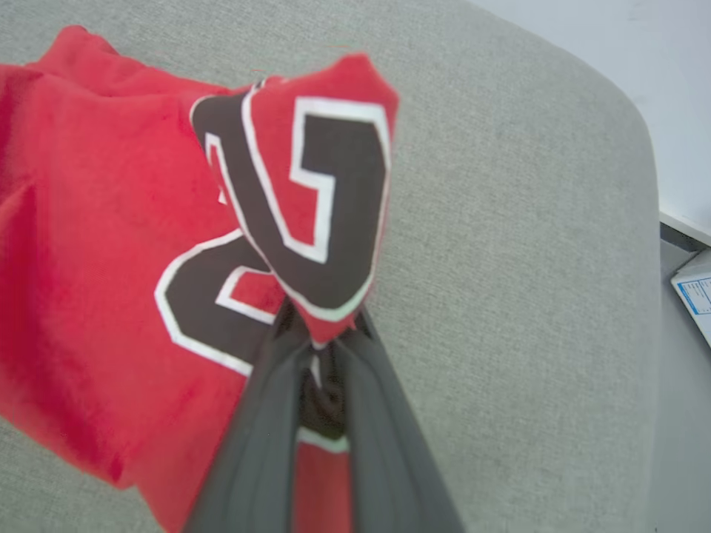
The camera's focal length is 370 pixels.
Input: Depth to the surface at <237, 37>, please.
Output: 219 mm.
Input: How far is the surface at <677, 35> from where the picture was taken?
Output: 449 mm.
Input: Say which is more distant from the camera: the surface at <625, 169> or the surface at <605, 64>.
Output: The surface at <605, 64>.
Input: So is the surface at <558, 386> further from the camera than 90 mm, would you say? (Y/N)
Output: Y.
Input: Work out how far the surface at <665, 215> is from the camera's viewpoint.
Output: 720 mm.
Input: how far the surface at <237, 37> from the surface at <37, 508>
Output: 273 mm.
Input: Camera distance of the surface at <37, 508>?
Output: 140 mm.
